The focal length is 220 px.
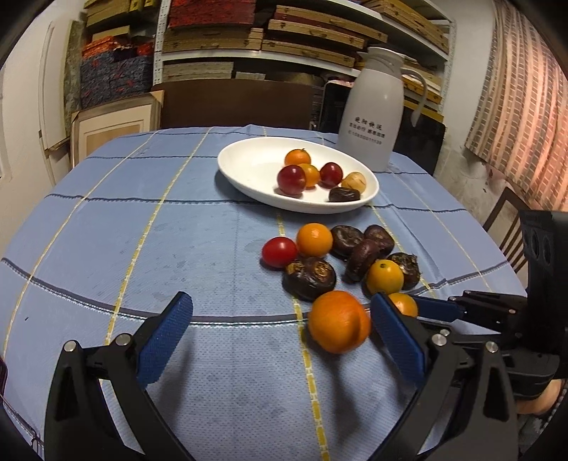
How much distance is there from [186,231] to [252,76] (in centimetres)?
114.0

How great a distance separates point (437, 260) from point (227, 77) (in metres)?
1.238

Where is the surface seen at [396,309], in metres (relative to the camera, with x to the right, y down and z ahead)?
(0.056, 0.037, 0.090)

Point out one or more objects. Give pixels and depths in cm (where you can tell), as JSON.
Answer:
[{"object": "small orange", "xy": [403, 304], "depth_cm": 14.9}, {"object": "plate", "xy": [249, 177]}, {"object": "bigger orange", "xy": [339, 322], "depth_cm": 12.8}]

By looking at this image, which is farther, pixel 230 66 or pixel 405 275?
pixel 230 66

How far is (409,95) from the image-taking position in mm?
1079

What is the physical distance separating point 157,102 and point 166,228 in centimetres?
105.4

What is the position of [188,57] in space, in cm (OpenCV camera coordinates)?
(-48.7, -92.6, 79.3)

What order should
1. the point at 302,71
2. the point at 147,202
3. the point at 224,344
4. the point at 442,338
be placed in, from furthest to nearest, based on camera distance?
the point at 302,71, the point at 147,202, the point at 224,344, the point at 442,338

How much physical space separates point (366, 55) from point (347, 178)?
338 mm

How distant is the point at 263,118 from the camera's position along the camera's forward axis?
42.49 inches

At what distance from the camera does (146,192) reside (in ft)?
0.910

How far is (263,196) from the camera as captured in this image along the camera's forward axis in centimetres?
25.0

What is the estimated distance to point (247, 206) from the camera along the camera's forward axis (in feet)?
0.912

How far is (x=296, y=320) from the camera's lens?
16.7cm

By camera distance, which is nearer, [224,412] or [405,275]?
[224,412]

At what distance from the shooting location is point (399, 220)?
12.21 inches

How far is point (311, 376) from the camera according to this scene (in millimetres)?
132
